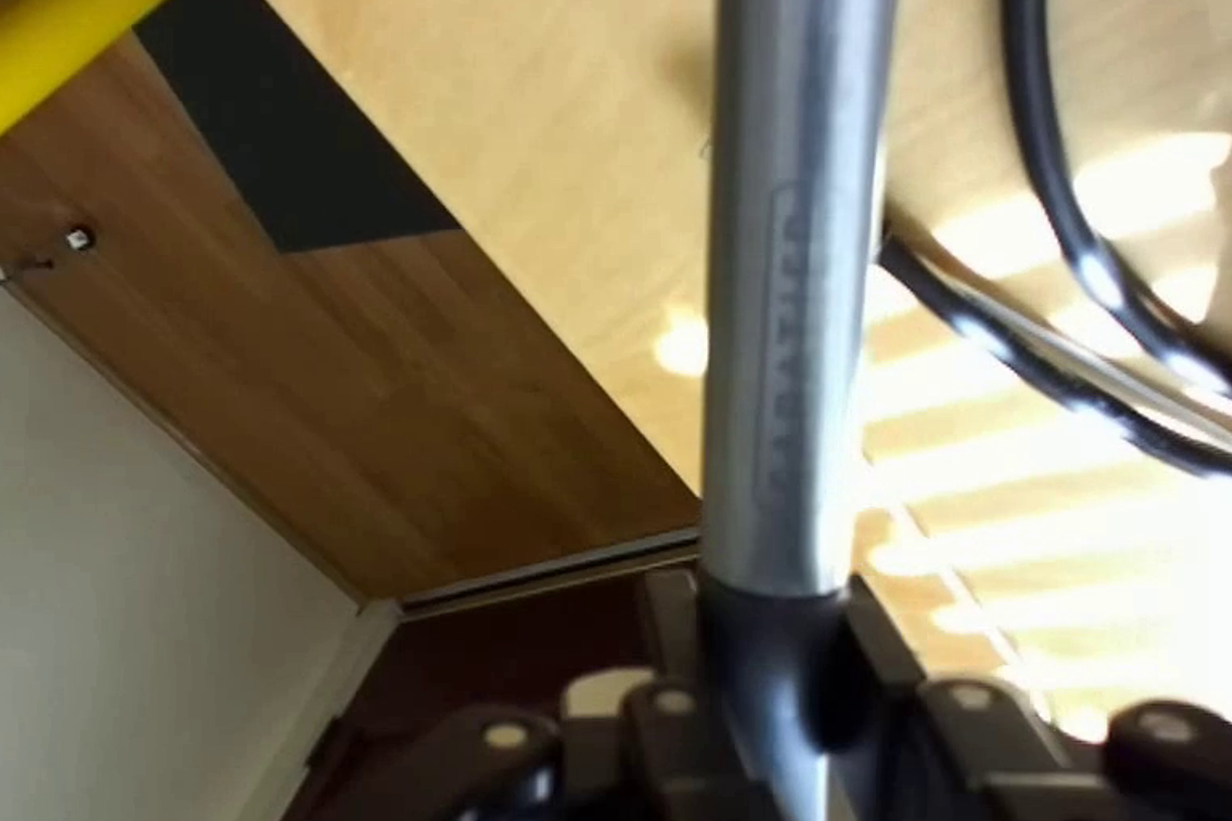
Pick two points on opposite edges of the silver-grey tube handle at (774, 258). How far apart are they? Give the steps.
True span ≈ 1.9 cm
Endpoints: (709, 256), (873, 261)
Span in the image = √((873 − 709)² + (261 − 256)²) = 164 px
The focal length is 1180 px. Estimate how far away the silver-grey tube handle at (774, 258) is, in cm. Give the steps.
Depth = focal length × true span ÷ span in the image = 1180 × 1.9 ÷ 164 = 13.7 cm
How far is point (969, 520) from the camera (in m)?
0.304
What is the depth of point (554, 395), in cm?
152.8
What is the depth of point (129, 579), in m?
1.854
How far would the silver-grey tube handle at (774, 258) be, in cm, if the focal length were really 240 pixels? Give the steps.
Depth = focal length × true span ÷ span in the image = 240 × 1.9 ÷ 164 = 2.8 cm
